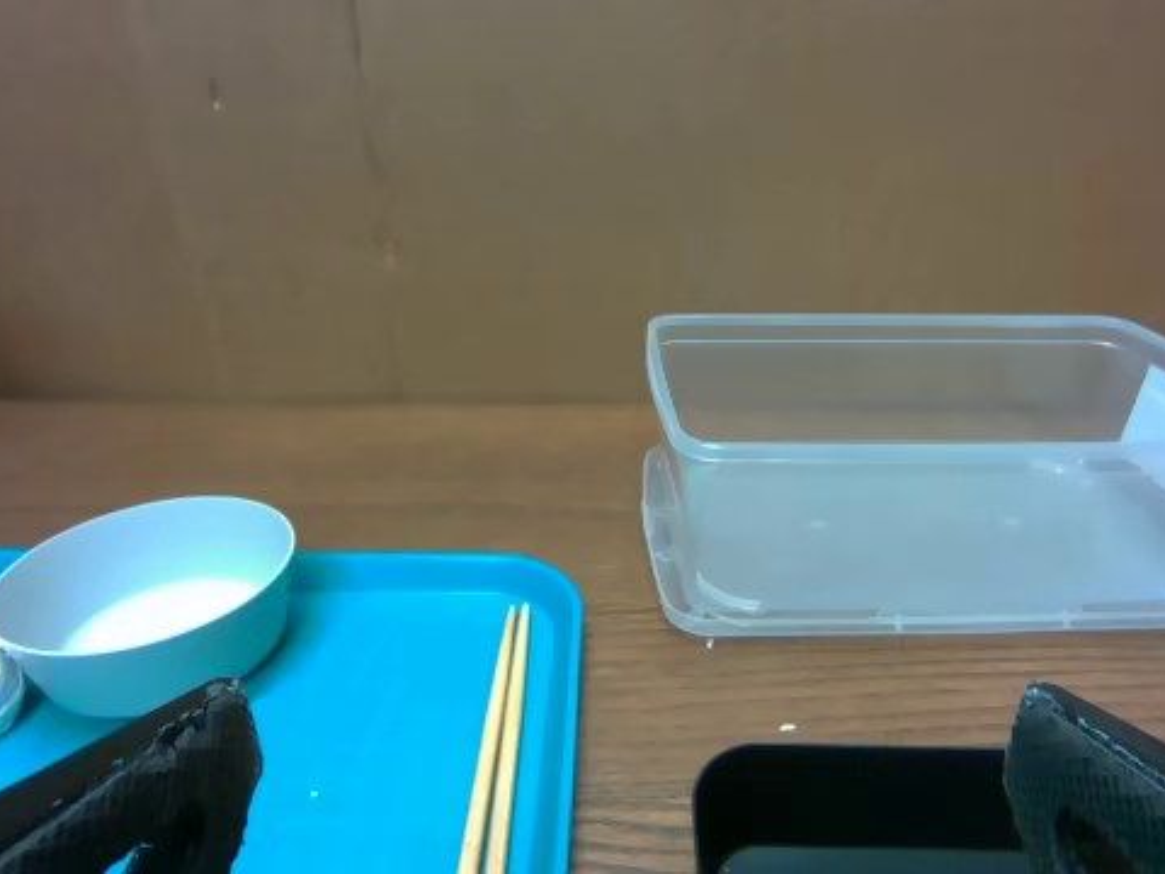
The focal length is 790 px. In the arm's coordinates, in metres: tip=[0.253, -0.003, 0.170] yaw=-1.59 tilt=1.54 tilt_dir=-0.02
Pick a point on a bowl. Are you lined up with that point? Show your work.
Bowl: pixel (137, 608)
Spot straight below the gripper: below the image
Offset right in the image ≈ -0.242 m
Offset up in the image ≈ 0.236 m
Image right, in the arm's axes = (cos(yaw), sin(yaw)) = (cos(-1.59), sin(-1.59)) = (-0.019, -1.000)
Image up, in the arm's axes = (-sin(yaw), cos(yaw)) = (1.000, -0.019)
Move = offset right · image right + offset up · image up = -0.242 · (-0.019, -1.000) + 0.236 · (1.000, -0.019) = (0.241, 0.238) m
Goal = tip + move = (0.253, -0.003) + (0.241, 0.238) = (0.494, 0.235) m
Length of the move = √(0.241² + 0.238²) = 0.339 m
Lined up (within 0.02 m)? 0.339 ≥ 0.02, so no
